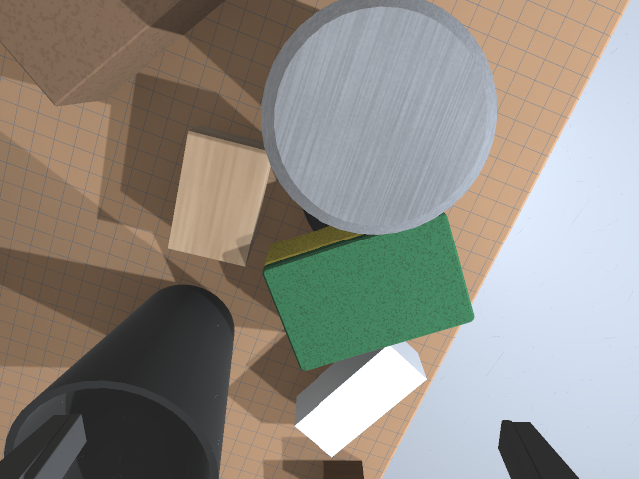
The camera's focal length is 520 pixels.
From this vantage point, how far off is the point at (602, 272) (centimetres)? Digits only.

113.6

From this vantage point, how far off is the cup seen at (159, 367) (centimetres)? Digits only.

19.5

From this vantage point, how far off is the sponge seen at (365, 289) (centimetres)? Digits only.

24.6

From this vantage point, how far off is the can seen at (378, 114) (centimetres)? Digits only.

13.9

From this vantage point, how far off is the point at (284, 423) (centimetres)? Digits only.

31.5

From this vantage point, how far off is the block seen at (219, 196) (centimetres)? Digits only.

24.5

